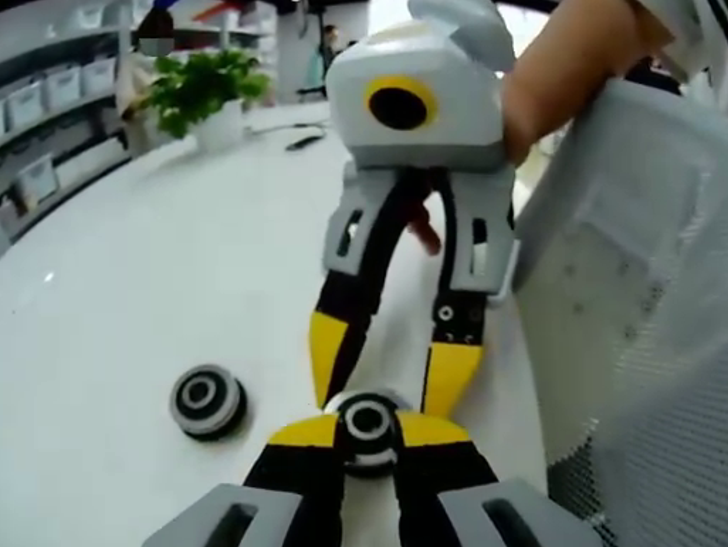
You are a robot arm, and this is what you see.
Report the depth value at the spot at pixel [222, 351].

174 millimeters.

How far would I have to move to get from the spot at pixel [444, 53] to the spot at pixel [119, 394] in a straight line?

254 millimeters.

How much is the distance from the spot at pixel [214, 105] to the spot at pixel [369, 219]?

679 millimeters.

Am I right that the spot at pixel [163, 210] is closer to the camera than the spot at pixel [119, 394], or not?

No.

